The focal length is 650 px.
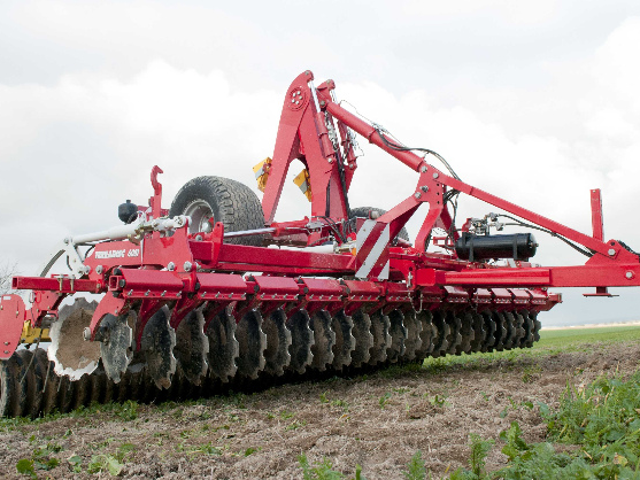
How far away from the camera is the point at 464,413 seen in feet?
13.3

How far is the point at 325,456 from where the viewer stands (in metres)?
3.29

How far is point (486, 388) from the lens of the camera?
16.8 ft

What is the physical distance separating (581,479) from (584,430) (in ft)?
2.72

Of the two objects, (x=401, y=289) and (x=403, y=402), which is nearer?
(x=403, y=402)

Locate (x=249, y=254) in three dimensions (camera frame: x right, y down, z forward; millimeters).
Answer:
(-622, 127, 5716)

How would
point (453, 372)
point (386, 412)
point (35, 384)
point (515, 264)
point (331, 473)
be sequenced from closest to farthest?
point (331, 473) → point (386, 412) → point (35, 384) → point (453, 372) → point (515, 264)

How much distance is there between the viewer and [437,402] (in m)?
4.46

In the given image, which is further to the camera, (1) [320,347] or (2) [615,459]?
(1) [320,347]

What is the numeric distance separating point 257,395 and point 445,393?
65.4 inches

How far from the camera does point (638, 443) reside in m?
3.02

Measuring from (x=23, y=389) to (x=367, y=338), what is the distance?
311cm

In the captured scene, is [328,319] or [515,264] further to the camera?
[515,264]

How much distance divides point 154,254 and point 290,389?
1731 mm

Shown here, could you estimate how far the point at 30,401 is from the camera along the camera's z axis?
564cm

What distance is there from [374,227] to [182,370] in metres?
2.49

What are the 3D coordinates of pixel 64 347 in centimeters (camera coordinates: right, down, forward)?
(-201, 84, 504)

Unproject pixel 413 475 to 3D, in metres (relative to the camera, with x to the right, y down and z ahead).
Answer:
(0.37, 0.94, 2.59)

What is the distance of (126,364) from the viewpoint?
460 cm

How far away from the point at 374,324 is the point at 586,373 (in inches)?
77.1

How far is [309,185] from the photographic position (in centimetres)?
846

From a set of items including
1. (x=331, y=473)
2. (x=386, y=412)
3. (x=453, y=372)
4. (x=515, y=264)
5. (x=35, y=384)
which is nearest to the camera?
(x=331, y=473)

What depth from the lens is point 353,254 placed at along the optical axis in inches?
256
